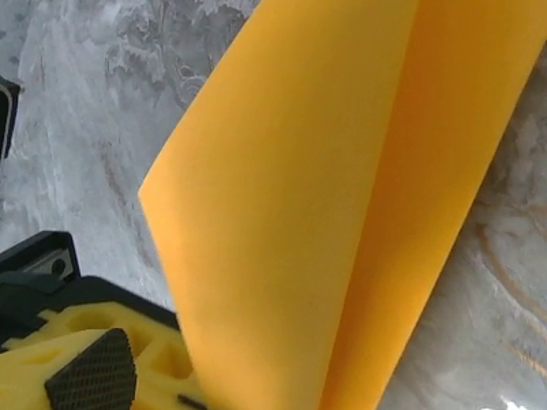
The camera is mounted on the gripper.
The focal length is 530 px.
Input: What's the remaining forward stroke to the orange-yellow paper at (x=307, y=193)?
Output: Still 0.018 meters.
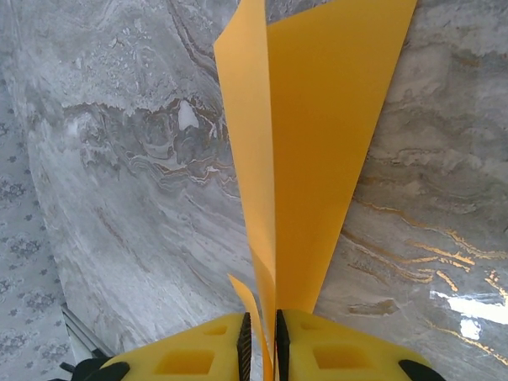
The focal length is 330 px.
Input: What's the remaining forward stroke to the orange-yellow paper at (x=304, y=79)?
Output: Still 0.066 meters.
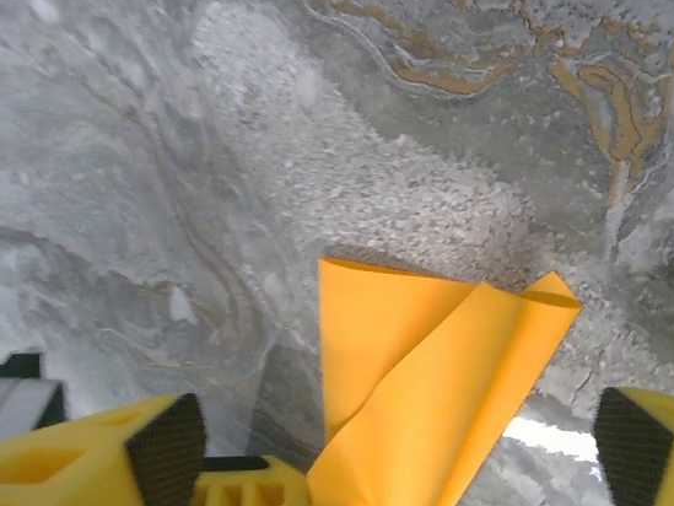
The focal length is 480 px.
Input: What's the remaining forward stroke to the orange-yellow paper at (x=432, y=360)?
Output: Still 0.032 meters.
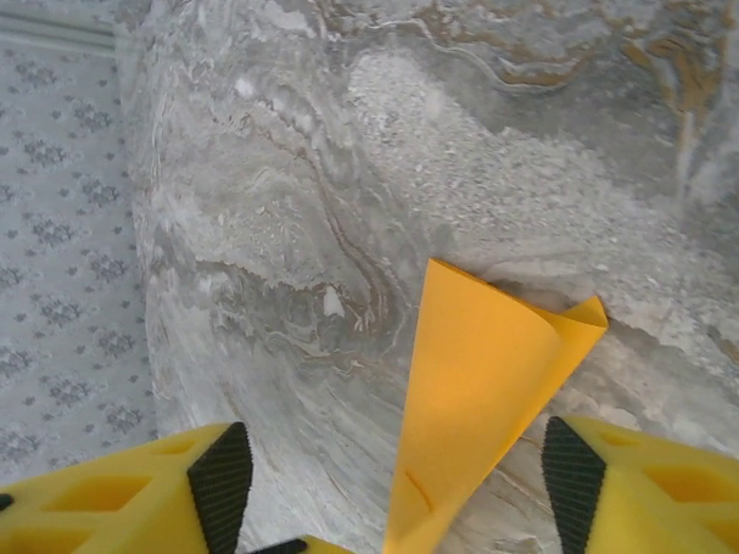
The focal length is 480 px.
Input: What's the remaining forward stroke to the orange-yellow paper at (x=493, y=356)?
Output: Still 0.073 meters.
